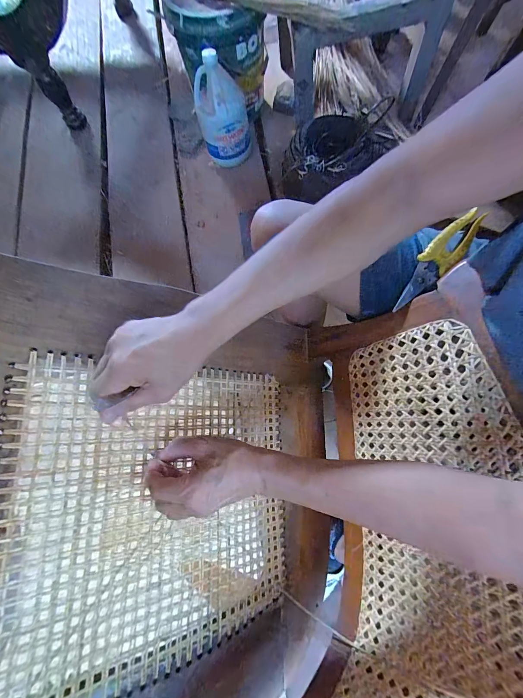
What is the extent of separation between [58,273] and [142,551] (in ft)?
1.035

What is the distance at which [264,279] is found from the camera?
298 millimetres

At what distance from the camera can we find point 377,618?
38.3 cm

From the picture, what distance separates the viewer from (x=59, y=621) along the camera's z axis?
0.906 feet

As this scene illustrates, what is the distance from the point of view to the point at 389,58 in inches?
41.01

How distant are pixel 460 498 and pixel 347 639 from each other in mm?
288

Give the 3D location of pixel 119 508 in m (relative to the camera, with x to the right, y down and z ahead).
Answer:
(-0.151, 0.169, 0.323)

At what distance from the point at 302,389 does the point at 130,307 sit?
1.004 feet

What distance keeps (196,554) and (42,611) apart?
0.494 ft

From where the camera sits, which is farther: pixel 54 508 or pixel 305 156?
pixel 305 156

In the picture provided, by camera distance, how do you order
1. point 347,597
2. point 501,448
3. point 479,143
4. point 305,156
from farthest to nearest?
point 305,156 → point 347,597 → point 501,448 → point 479,143

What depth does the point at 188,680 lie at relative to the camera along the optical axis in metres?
0.332

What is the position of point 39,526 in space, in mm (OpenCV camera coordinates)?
(-204, 163, 280)

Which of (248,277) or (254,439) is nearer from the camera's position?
(248,277)

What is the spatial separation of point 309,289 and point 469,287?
21.3 centimetres

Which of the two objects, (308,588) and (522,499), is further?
(308,588)

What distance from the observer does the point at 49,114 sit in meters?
1.122

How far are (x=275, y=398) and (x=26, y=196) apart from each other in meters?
1.423

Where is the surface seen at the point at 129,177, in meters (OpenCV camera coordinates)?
(-0.484, -0.629, 1.115)

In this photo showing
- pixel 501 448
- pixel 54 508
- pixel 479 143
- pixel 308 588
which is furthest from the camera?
pixel 308 588

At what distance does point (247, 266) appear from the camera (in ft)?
1.007

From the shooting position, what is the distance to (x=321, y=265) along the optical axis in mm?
301

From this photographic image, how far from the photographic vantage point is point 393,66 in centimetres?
105.2
